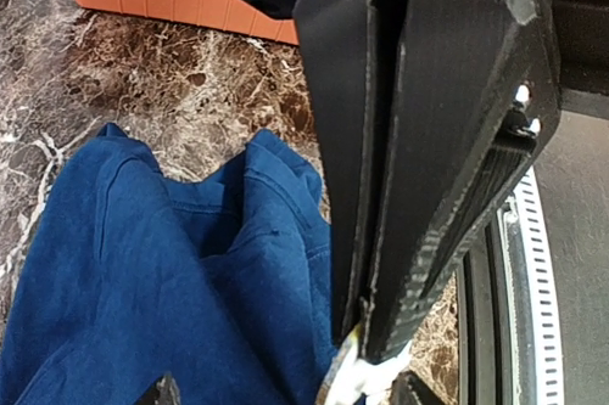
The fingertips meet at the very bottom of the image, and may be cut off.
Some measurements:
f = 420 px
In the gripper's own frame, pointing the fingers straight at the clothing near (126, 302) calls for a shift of 89 mm left and 70 mm down.
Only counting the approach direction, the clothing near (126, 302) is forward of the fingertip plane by 108 mm.
